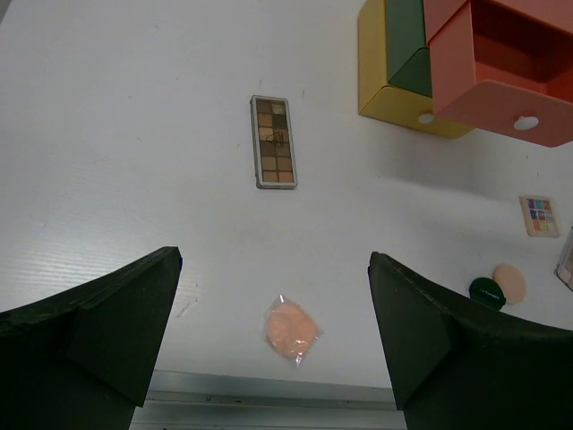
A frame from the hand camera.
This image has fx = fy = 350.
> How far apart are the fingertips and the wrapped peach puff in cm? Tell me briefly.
Right now, the wrapped peach puff is 27.1 centimetres from the gripper tips.
